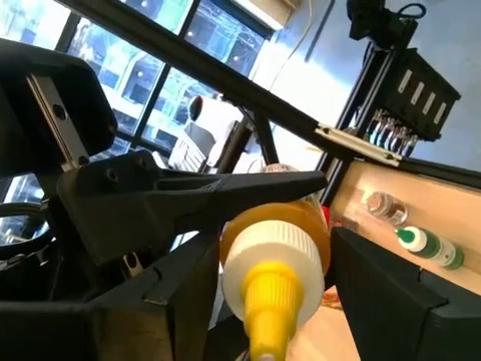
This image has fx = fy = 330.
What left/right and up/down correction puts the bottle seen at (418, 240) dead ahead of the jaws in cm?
right by 19, down by 13
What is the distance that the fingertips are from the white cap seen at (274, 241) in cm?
3
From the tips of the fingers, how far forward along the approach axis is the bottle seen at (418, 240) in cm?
24
